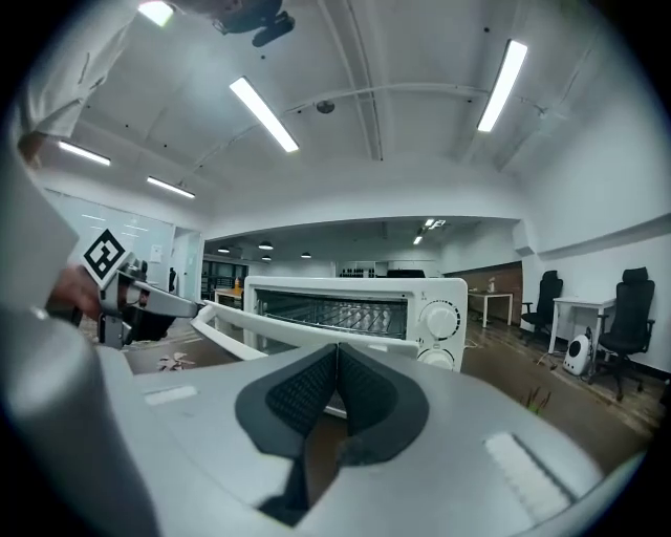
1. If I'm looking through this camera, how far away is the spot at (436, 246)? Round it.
404 cm
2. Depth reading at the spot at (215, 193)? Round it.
376 cm
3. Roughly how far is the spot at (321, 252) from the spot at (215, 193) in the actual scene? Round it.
368 cm
